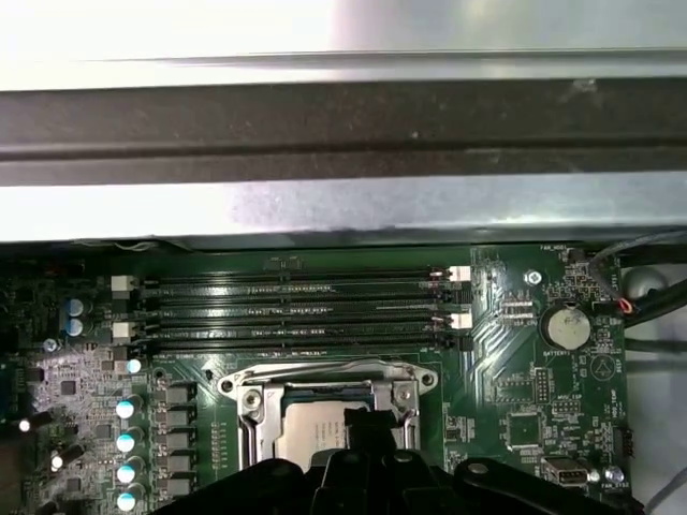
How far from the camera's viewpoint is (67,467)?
0.644 ft

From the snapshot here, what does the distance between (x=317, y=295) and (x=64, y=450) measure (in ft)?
0.441

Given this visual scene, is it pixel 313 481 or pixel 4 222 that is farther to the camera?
pixel 313 481

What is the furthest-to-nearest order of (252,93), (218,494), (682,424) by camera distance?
(682,424) → (218,494) → (252,93)

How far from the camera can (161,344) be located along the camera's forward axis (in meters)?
0.197

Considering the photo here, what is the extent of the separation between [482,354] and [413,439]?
0.167 feet

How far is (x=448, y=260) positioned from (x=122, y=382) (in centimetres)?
16.4

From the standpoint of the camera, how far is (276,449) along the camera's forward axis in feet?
0.629

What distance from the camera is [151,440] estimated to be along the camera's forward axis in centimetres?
19.7

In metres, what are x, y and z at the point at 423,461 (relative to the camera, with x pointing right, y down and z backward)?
(0.021, 0.053, -0.112)

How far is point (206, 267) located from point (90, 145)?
15.3cm

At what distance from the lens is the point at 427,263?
0.200m

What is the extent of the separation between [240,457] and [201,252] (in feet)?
0.318

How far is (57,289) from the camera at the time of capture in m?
0.199

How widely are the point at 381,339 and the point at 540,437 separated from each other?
0.089 meters

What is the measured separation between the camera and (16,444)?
0.615 feet

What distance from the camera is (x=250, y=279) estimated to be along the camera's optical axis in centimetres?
19.9

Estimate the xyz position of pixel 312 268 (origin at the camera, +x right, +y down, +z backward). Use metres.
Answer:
(-0.014, 0.003, -0.200)

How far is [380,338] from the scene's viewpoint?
19.9 centimetres

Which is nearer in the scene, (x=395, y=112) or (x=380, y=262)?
(x=395, y=112)

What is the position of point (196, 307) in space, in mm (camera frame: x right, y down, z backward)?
(-68, 21, -198)

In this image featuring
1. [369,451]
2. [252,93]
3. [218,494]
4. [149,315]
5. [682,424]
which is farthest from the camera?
[682,424]
